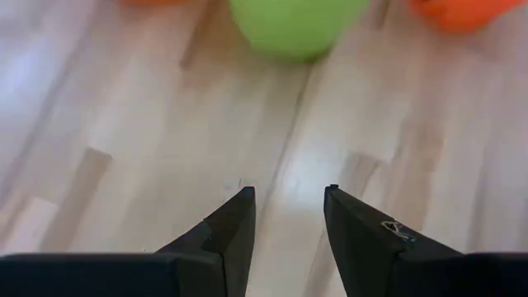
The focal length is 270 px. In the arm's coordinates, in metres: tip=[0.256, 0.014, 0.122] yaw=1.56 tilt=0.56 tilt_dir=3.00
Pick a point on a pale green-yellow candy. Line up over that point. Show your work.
Pale green-yellow candy: pixel (292, 29)
Going straight down, the gripper lands at: (267, 202)
Error right in the picture ~ 0.014 m
Error up in the picture ~ 0.123 m
Picture right, in the arm's axes = (cos(yaw), sin(yaw)) = (cos(1.56), sin(1.56)) = (0.011, 1.000)
Picture up, in the arm's axes = (-sin(yaw), cos(yaw)) = (-1.000, 0.011)
Move = error right * picture right + error up * picture up = 0.014 * (0.011, 1.000) + 0.123 * (-1.000, 0.011) = (-0.123, 0.015) m
Target = tip + move = (0.256, 0.014) + (-0.123, 0.015) = (0.133, 0.029) m
Length of the move = sqrt((-0.123)**2 + 0.015**2) = 0.124 m
Already lined up (within 0.02 m)? 0.124 >= 0.02, so no
